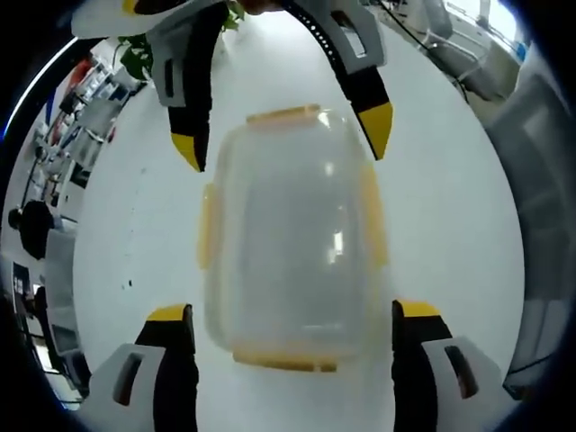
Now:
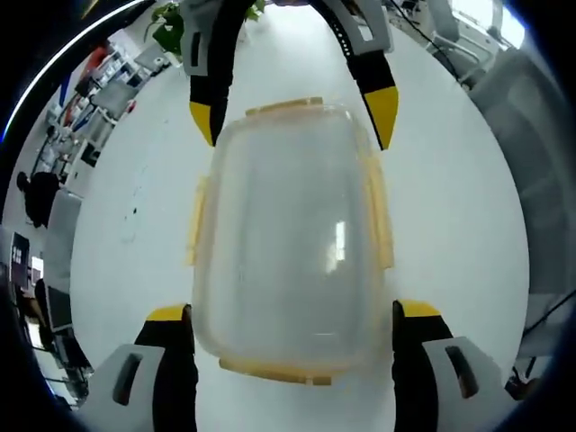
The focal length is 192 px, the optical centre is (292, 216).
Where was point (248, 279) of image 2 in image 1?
[261, 376]
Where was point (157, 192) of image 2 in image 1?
[148, 270]
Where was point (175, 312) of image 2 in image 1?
on the gripper
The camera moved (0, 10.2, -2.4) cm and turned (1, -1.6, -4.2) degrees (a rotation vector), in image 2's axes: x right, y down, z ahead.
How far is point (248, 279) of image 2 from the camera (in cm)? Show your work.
Same point in image 1: (261, 376)
Lens distortion: too large to triangulate
Depth ≈ 15.9 cm
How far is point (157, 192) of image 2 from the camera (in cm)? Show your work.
Same point in image 1: (148, 270)
Lens distortion: too large to triangulate
Depth ≈ 23.5 cm
